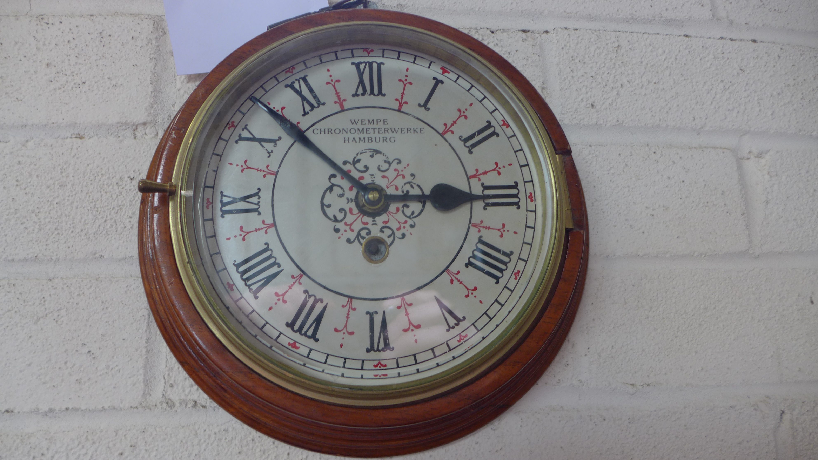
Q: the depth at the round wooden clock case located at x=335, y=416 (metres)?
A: It's 0.284 m away.
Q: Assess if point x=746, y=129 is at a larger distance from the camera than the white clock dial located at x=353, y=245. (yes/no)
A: yes
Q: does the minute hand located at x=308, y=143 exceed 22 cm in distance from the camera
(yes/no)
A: yes
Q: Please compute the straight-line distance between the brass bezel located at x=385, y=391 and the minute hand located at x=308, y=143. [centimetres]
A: My estimate is 13.7 cm.
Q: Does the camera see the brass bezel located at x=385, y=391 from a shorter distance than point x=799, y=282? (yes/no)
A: yes
